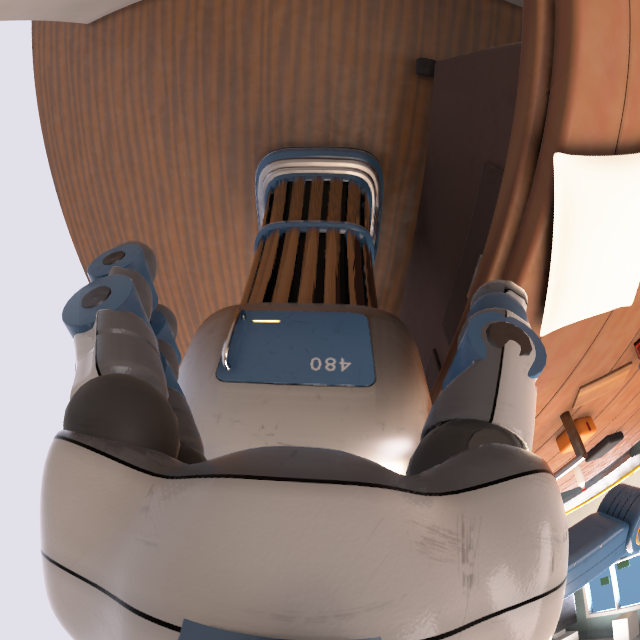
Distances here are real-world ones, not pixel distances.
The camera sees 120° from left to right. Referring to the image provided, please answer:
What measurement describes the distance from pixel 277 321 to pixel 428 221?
2.785 feet

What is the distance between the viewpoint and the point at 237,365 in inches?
13.56

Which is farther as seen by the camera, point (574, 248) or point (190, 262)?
point (190, 262)

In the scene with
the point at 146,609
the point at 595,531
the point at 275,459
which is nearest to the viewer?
the point at 146,609

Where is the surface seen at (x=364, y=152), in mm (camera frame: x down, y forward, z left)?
(-602, 982, -160)

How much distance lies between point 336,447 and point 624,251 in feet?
1.445

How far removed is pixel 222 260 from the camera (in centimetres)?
139.8

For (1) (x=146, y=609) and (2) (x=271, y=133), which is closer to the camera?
(1) (x=146, y=609)

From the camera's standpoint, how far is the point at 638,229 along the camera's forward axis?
0.234 metres

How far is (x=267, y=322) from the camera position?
402mm

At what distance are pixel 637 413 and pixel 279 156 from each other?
1653mm

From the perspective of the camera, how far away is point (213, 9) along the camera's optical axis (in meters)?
0.660

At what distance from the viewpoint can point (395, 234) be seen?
1.288 metres

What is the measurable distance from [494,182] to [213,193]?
1076 mm

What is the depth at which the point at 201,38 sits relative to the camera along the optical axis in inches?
29.08

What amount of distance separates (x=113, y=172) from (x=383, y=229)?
4.195 ft

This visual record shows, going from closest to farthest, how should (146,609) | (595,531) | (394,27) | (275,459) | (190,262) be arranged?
(146,609) < (275,459) < (595,531) < (394,27) < (190,262)

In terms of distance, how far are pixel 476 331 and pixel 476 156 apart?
0.757 metres

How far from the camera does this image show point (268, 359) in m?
0.352

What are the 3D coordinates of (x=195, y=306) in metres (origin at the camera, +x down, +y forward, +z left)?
(-0.074, 1.587, 0.683)

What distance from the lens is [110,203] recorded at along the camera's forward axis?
1176mm

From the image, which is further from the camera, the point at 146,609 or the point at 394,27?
the point at 394,27

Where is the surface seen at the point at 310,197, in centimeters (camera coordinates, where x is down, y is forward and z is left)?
(-34.6, 81.8, 2.7)
